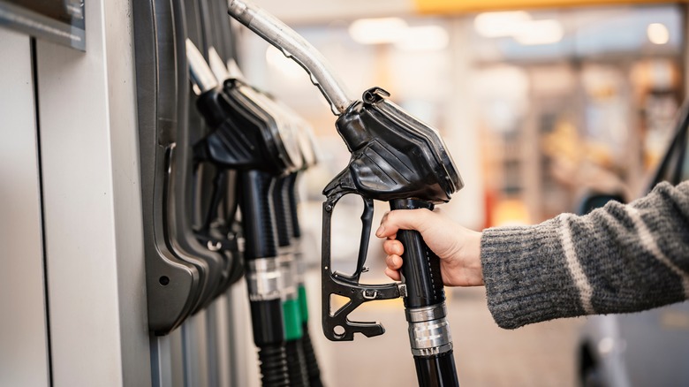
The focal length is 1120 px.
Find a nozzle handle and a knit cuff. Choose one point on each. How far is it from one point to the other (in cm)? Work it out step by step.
Nozzle handle: pixel (419, 262), depth ≈ 102.8 cm
Knit cuff: pixel (527, 275), depth ≈ 105.3 cm
Offset across the image ≈ 10.5 cm
Depth offset = 105.3 − 102.8 = 2.5 cm
Straight-line distance = √(offset across the image² + depth offset²) = √(10.5² + 2.5²) = 10.8 cm
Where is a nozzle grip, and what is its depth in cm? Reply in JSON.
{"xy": [349, 281], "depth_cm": 104.8}
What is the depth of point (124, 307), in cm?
100.6
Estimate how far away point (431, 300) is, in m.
1.021
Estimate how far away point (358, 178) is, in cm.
102.7
